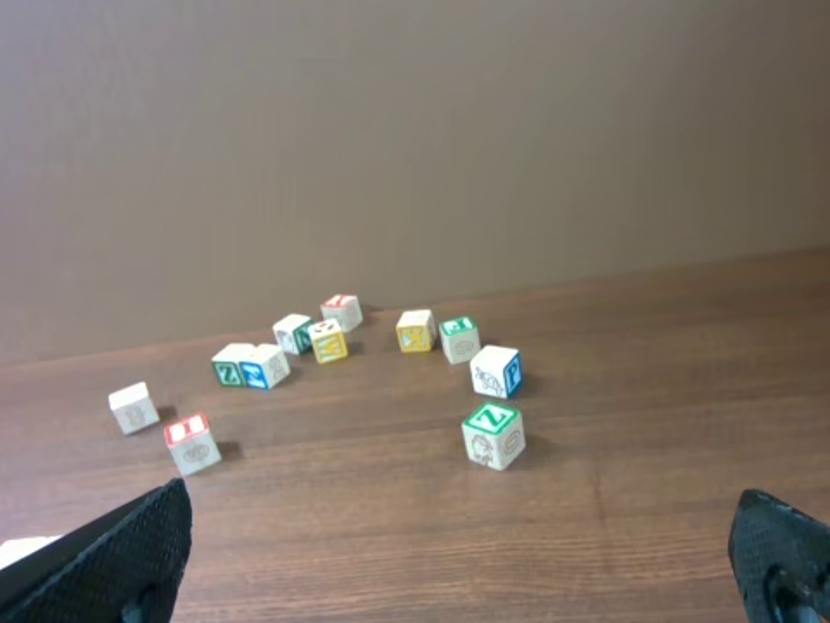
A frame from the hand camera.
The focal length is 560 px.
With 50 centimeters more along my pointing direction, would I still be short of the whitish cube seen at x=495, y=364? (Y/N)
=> N
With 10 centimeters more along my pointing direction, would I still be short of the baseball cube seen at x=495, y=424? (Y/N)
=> Y
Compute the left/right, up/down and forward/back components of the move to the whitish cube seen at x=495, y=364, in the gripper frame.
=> right: 2.4 centimeters, then down: 15.1 centimeters, then forward: 31.4 centimeters
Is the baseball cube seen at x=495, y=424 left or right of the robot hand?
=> right
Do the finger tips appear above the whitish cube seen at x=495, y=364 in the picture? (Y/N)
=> N
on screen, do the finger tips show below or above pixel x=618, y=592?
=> above
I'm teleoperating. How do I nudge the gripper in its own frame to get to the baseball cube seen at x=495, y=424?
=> right: 2.1 centimeters, then down: 15.2 centimeters, then forward: 23.4 centimeters
